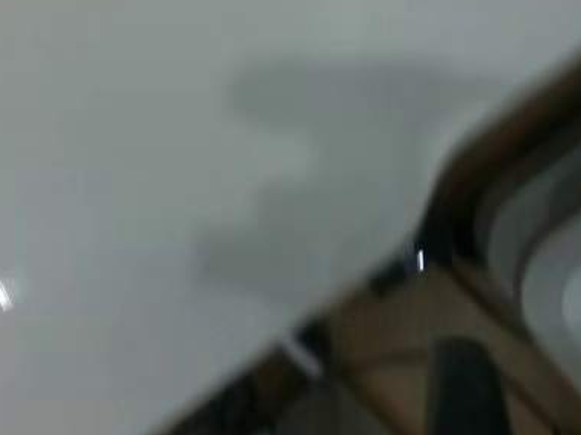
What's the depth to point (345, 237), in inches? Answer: Close to 16.7 in.
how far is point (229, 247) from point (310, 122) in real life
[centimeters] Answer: Roughly 6.8 cm.
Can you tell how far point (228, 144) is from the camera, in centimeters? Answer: Depth: 41.5 cm.
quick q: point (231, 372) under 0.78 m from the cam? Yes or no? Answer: yes
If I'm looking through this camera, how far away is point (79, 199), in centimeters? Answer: Roughly 41.9 cm from the viewpoint.
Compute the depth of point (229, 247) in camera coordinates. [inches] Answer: 16.7 in from the camera.
